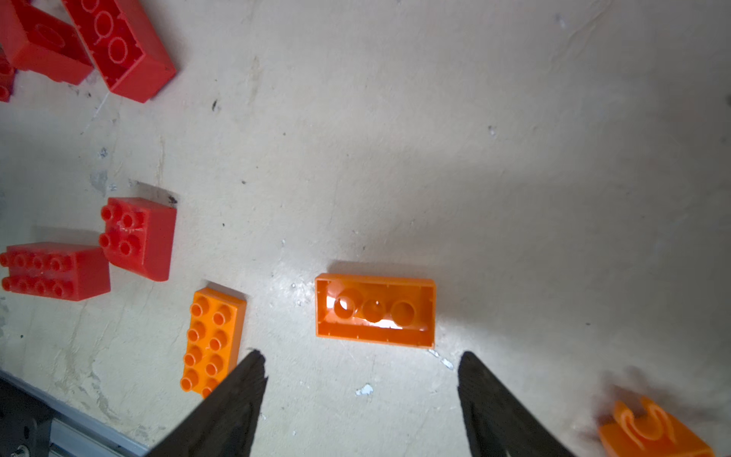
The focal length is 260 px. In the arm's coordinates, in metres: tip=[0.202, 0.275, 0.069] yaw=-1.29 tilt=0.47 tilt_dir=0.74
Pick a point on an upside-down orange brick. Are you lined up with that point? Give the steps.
Upside-down orange brick: pixel (376, 310)
Spot straight below the gripper: (376, 321)
Offset right in the image ≈ -0.001 m
Offset up in the image ≈ 0.005 m
Image right, in the arm's axes = (cos(yaw), sin(yaw)) = (cos(-1.29), sin(-1.29)) = (0.277, -0.961)
Image up, in the arm's axes = (-sin(yaw), cos(yaw)) = (0.961, 0.277)
Move = offset right × image right + offset up × image up = -0.001 × (0.277, -0.961) + 0.005 × (0.961, 0.277) = (0.005, 0.002) m
New position = tip + move = (0.202, 0.275) + (0.005, 0.002) = (0.207, 0.277) m
Distance to move = √(0.005² + 0.002²) = 0.005 m
Lined up (within 0.02 m)? 0.005 < 0.02, so yes
